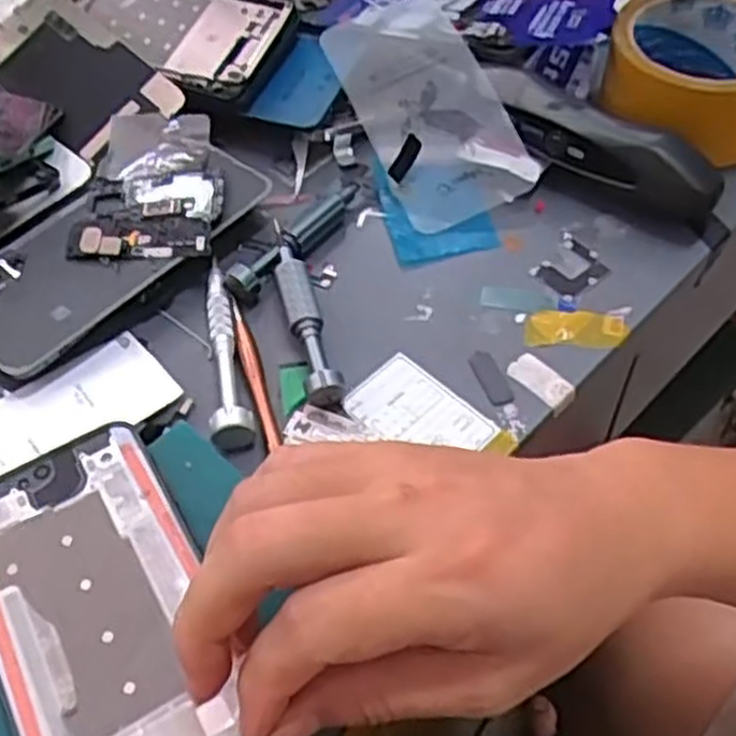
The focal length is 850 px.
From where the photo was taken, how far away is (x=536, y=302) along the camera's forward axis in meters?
0.400

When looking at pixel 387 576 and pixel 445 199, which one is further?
pixel 445 199

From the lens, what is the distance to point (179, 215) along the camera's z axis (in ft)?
1.352

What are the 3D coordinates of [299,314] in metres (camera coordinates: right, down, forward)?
(-0.031, -0.024, 0.382)

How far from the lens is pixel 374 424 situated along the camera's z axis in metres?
0.366

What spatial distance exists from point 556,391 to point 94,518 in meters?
0.197

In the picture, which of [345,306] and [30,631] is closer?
[30,631]

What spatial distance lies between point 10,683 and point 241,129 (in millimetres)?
304

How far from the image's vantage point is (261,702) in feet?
0.805

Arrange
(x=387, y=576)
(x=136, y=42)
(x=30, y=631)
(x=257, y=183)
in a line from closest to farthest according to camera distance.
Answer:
(x=387, y=576) < (x=30, y=631) < (x=257, y=183) < (x=136, y=42)

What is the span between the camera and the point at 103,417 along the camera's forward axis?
36.4 cm

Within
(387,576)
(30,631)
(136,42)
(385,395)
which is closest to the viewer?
(387,576)

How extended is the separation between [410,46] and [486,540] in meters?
0.319

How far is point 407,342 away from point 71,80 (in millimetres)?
265

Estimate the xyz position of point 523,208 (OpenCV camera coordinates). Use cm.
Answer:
(8.0, -8.1, 43.7)

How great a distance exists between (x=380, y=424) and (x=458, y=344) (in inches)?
2.17

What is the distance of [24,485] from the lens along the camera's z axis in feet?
1.076

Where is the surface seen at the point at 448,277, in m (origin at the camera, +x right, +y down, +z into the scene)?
(0.039, -0.044, 0.413)

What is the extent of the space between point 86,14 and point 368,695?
426mm

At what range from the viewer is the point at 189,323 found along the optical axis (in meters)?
0.402

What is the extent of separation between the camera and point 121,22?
50.4 centimetres

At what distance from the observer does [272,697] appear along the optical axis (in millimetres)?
244

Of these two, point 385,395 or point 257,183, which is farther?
point 257,183
